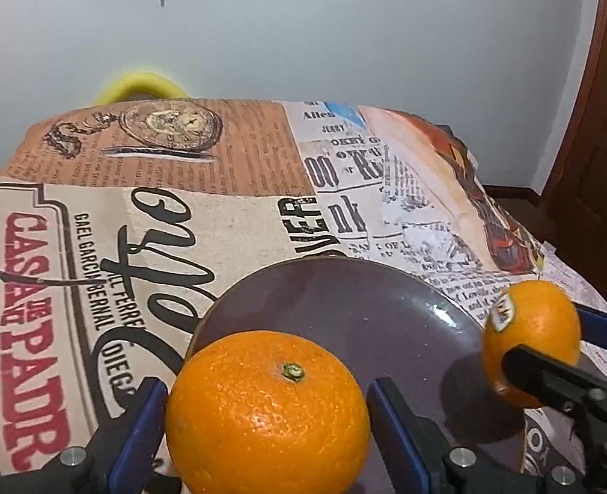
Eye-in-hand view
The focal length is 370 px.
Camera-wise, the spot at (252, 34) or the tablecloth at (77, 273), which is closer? The tablecloth at (77, 273)
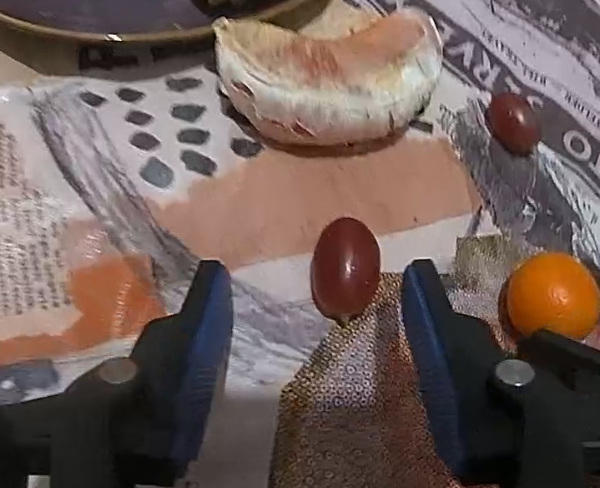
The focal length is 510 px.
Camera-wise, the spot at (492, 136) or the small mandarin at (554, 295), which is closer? The small mandarin at (554, 295)
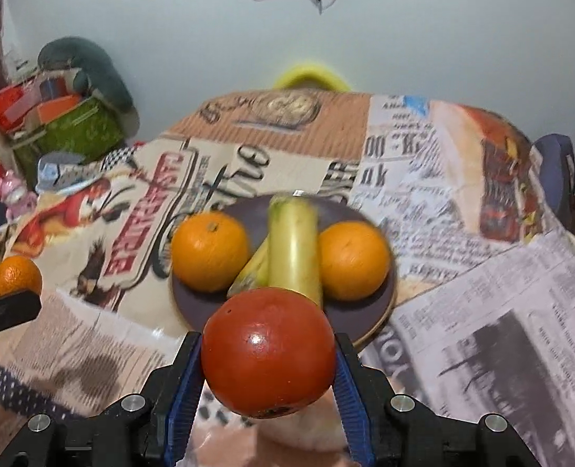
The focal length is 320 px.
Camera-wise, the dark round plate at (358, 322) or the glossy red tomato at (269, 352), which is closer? The glossy red tomato
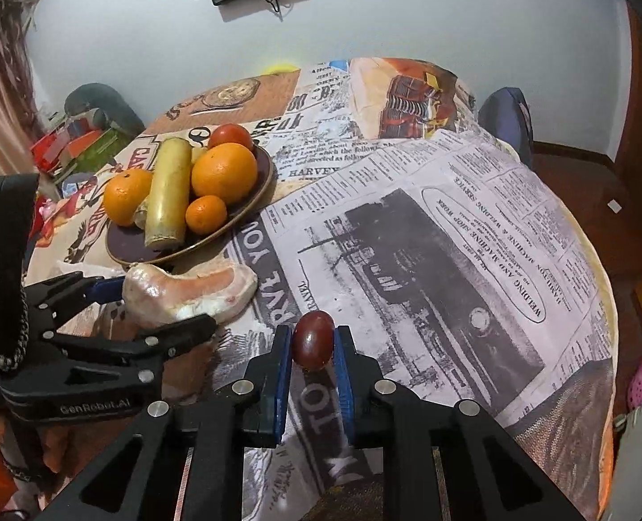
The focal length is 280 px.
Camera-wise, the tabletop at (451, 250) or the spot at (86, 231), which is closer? The tabletop at (451, 250)
